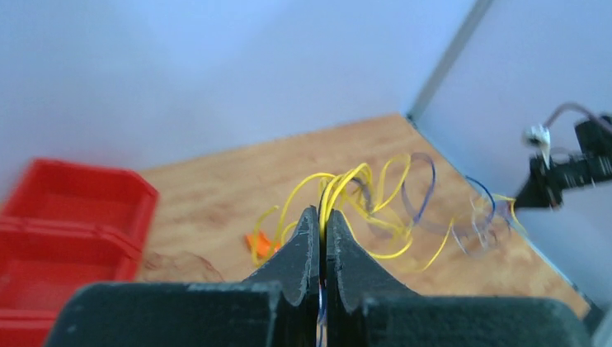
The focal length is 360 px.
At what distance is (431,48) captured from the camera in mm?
948

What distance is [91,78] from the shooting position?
52.2 centimetres

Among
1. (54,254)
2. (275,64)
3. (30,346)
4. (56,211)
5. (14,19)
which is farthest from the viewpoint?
(275,64)

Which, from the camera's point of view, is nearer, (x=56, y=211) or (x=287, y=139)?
(x=56, y=211)

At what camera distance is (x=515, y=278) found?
2.563ft

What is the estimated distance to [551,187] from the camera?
64.9 centimetres

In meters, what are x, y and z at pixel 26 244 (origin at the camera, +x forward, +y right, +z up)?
(0.510, -0.384, -0.097)

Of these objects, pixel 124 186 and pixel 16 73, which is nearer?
pixel 16 73

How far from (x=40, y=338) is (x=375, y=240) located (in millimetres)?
556

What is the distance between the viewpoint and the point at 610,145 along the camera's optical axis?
1.914ft

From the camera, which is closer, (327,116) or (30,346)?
(30,346)

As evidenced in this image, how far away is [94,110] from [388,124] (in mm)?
757

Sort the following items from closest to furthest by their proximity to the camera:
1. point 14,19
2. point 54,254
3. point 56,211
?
point 14,19 < point 54,254 < point 56,211

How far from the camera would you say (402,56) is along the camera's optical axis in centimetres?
90.1

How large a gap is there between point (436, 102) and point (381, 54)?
0.336 m

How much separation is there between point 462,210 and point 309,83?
0.497 meters

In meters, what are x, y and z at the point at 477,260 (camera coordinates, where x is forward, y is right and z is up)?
(0.788, 0.392, -0.198)

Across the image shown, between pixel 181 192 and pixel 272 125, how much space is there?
25.3cm

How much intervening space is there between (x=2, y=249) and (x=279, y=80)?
1.680 feet

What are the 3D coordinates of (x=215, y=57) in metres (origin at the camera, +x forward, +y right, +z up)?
(0.606, -0.151, 0.194)

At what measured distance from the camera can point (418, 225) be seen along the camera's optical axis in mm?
808

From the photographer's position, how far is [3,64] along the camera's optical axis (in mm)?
453

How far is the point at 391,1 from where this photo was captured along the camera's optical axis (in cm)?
73.0
